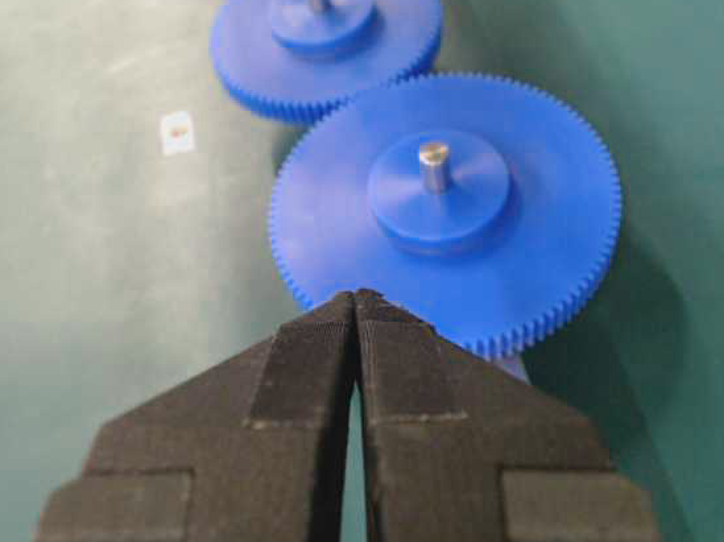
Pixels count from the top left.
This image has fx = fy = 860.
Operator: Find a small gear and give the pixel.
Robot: <331, 44>
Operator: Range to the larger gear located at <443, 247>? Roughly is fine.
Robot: 34 centimeters
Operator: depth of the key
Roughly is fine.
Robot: Not in frame
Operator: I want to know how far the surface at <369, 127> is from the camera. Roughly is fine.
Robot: 39 centimeters
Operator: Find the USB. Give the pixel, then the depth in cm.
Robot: USB not visible
